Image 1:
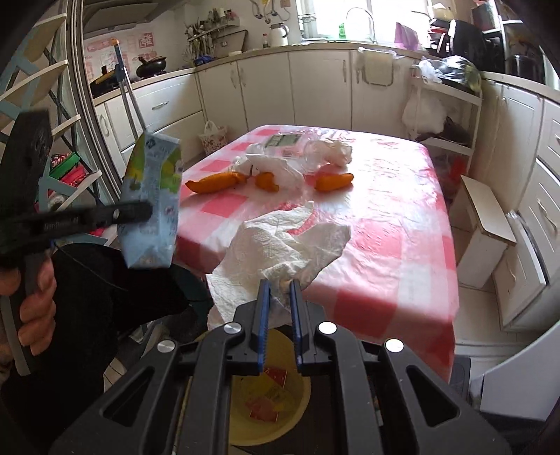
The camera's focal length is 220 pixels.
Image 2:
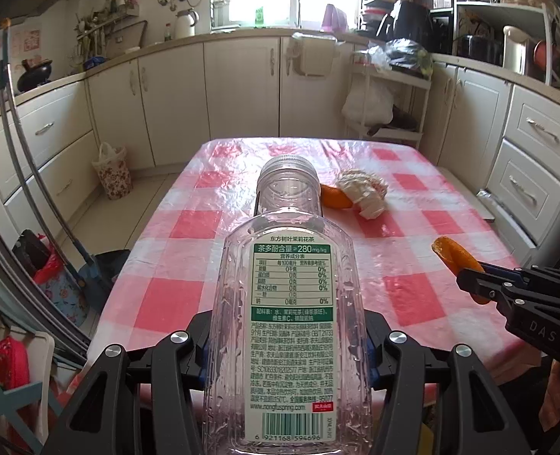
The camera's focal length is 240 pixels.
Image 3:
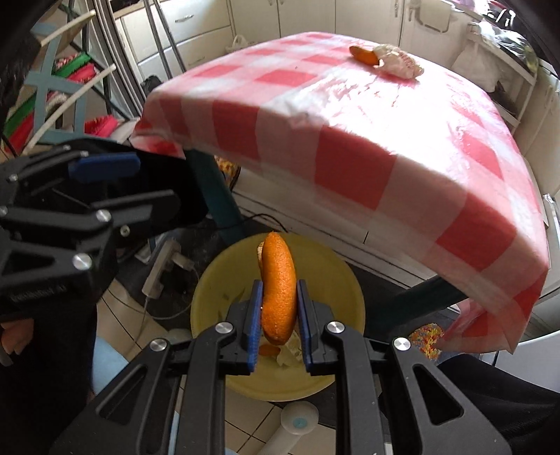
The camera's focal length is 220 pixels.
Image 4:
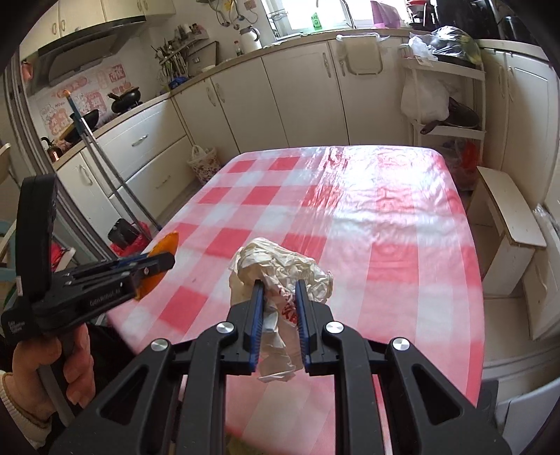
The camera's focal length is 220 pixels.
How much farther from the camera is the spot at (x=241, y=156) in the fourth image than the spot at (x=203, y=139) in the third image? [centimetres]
31.7 centimeters
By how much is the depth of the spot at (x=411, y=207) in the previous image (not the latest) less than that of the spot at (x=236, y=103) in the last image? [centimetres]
98.2 centimeters
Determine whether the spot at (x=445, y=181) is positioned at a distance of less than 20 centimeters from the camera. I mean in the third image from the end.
no
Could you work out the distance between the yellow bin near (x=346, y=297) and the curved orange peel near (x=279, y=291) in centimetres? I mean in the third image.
approximately 18.5 centimeters
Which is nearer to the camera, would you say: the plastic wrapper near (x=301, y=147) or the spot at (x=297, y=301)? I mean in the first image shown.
the spot at (x=297, y=301)
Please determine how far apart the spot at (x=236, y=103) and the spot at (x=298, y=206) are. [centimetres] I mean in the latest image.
approximately 113.7 centimeters
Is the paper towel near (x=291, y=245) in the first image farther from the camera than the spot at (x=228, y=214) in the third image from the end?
no
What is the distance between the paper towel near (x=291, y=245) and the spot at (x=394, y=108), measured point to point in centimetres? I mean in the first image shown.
approximately 120.3 centimeters
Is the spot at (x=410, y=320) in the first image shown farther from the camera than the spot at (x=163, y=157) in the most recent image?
no
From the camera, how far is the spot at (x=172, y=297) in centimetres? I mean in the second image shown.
approximately 18.3 centimeters
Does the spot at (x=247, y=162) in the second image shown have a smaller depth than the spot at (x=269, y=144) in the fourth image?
yes
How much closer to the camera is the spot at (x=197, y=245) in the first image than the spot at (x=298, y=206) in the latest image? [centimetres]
6.5 centimeters
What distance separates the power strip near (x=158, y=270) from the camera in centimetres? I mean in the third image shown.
approximately 48.3 centimeters
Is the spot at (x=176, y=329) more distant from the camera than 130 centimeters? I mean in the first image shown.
no
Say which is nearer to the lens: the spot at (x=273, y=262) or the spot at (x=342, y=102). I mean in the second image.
the spot at (x=273, y=262)
